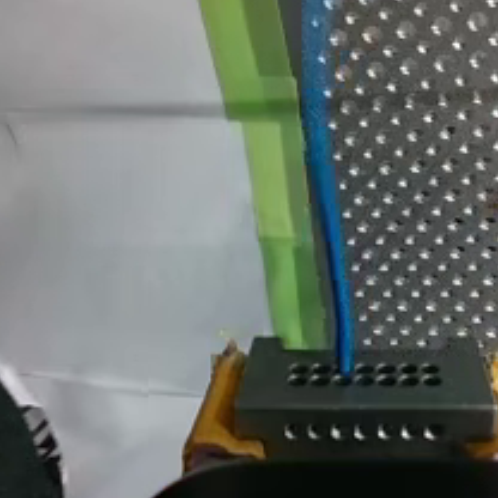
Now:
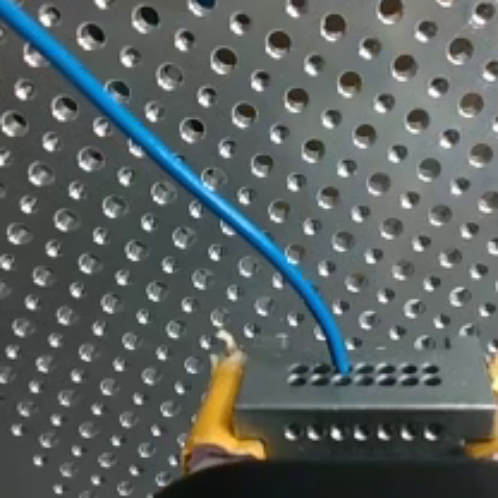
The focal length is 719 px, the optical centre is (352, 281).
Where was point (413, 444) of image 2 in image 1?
moved
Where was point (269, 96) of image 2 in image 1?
out of view
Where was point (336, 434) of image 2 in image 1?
moved
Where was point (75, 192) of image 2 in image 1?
hidden
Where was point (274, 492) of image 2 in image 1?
on the gripper
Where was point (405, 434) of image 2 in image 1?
moved
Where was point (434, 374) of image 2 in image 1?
on the gripper
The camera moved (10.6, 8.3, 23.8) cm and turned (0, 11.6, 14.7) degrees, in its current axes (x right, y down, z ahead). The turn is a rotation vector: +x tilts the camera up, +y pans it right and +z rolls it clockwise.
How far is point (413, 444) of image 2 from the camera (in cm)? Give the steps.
In image 1: it moved, so can't triangulate
Depth by eye ≈ 11.5 cm
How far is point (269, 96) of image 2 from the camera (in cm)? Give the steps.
In image 1: out of view, so can't triangulate
Depth by eye ≈ 25.9 cm
